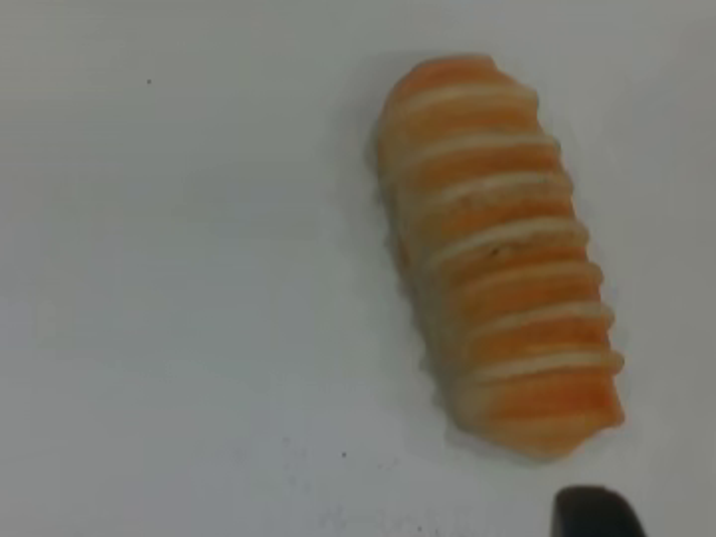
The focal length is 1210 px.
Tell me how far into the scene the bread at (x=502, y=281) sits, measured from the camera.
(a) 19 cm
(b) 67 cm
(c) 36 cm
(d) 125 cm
c
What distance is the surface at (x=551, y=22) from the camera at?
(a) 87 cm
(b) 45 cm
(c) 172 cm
b
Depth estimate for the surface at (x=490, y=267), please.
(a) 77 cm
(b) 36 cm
b
